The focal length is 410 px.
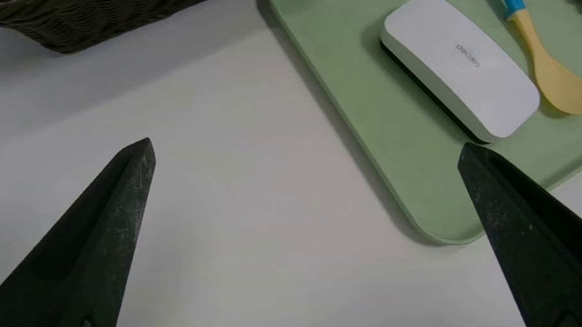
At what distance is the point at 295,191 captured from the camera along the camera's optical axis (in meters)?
0.30

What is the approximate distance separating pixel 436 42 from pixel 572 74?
5.23 inches

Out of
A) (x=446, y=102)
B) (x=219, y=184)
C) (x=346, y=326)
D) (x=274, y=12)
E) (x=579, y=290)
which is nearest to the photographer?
(x=579, y=290)

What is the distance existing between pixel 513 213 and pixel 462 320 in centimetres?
22.0

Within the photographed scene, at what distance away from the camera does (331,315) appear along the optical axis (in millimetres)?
274

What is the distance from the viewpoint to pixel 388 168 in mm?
310

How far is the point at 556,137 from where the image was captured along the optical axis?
33.6 cm

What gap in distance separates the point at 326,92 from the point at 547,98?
18.1 centimetres

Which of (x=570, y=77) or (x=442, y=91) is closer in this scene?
(x=442, y=91)

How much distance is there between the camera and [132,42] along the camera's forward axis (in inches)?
12.66

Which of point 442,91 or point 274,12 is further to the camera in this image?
point 274,12

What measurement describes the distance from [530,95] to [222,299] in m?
0.27

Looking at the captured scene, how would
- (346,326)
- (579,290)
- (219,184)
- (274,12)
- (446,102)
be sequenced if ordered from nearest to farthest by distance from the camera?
(579,290)
(346,326)
(219,184)
(446,102)
(274,12)

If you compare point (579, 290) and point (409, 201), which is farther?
point (409, 201)

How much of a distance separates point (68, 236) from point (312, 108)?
0.840 ft

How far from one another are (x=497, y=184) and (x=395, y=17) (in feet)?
0.83

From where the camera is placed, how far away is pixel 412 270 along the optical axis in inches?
11.46

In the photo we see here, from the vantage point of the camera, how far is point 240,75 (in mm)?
324

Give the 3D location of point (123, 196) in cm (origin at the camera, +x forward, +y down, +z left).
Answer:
(9.4, 0.8, 3.9)

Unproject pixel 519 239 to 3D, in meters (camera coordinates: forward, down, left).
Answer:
(0.095, 0.017, -0.052)

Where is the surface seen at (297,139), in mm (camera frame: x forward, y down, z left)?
(312, -18, -5)

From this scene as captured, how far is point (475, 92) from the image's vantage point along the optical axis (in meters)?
0.30

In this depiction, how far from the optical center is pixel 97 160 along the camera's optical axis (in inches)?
11.32
